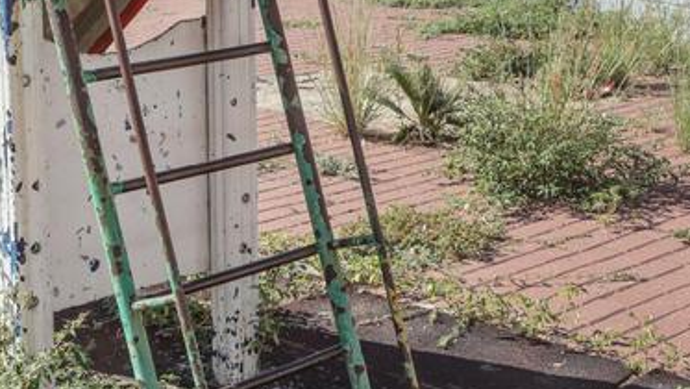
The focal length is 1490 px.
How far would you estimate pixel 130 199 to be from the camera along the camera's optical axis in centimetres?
462

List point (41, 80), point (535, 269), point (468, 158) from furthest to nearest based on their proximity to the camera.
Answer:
point (468, 158)
point (535, 269)
point (41, 80)

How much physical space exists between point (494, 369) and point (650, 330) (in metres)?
0.70

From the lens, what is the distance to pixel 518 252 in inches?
252

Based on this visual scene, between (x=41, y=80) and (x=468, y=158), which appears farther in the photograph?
(x=468, y=158)

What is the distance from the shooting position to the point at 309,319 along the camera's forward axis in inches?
220

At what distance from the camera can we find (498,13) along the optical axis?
11167 millimetres

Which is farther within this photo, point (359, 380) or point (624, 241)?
point (624, 241)

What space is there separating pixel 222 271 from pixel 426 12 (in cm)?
799

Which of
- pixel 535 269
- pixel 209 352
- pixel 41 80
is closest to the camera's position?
pixel 41 80

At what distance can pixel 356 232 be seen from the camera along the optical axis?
647 centimetres

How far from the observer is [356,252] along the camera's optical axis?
6337 mm

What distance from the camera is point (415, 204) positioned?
7059 mm

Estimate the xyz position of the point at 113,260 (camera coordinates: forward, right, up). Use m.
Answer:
(3.94, -0.61, -0.17)

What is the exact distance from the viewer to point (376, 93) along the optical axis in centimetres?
820

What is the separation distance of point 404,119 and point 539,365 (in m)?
3.46

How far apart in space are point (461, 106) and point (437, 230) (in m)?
2.04

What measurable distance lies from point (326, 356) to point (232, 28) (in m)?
1.07

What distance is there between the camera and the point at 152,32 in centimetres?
1135

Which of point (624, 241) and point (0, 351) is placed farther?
point (624, 241)

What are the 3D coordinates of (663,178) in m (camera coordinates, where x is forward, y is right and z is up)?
(7.50, 1.57, 0.08)

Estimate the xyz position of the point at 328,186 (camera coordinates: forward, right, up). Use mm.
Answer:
(7393, -84, 42)

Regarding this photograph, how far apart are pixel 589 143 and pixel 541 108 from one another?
29 centimetres
